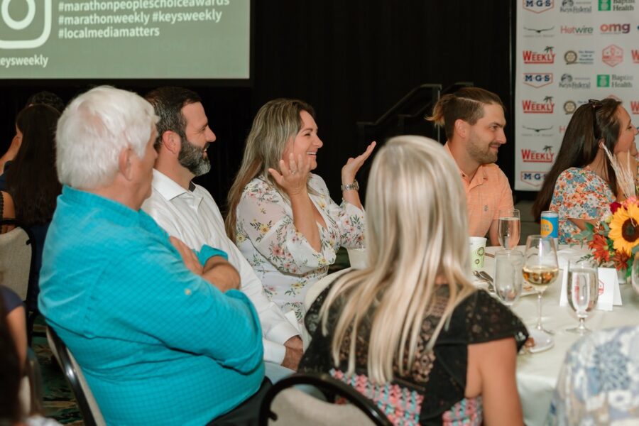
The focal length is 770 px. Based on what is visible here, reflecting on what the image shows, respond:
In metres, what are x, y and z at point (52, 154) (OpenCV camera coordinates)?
(-1.32, -0.29, 3.80)

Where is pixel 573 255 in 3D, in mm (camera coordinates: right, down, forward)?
(886, 150, 2689)

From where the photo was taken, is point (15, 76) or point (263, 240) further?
point (15, 76)

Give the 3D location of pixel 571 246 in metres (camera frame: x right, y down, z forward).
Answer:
(0.97, 0.13, 2.96)

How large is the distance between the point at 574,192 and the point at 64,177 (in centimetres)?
235

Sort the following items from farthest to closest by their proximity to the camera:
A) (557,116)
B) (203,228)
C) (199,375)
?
1. (557,116)
2. (203,228)
3. (199,375)

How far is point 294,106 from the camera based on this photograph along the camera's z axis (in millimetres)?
3066

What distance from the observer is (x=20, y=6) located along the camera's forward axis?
266 inches

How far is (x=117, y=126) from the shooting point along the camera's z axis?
1.75m

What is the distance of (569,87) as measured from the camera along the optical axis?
20.1 feet

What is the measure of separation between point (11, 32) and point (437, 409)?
646cm

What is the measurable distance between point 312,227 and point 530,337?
1.14m

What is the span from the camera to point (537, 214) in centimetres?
363

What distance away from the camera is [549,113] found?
6.21 meters

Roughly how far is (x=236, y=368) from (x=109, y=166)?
22.3 inches

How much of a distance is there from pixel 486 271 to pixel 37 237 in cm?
227

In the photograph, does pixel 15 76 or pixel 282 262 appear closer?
pixel 282 262

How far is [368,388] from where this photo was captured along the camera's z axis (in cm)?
149

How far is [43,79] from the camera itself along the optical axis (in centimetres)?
698

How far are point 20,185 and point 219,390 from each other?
223cm

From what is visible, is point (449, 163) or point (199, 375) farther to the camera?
point (199, 375)

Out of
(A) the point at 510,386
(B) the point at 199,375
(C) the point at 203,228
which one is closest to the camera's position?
(A) the point at 510,386

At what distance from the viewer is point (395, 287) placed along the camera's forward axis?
1.44 m
